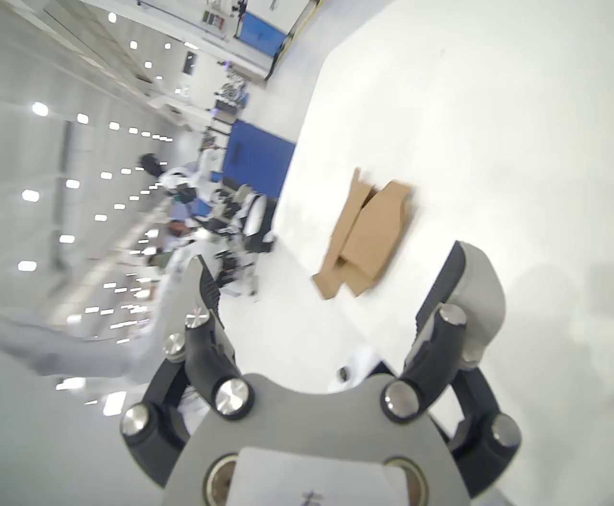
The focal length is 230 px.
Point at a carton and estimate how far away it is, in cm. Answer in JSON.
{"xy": [367, 235], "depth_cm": 33.8}
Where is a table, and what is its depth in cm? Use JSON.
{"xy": [455, 96], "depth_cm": 28.5}
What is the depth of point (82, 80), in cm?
412.7
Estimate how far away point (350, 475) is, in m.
0.044
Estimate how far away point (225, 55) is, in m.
4.650
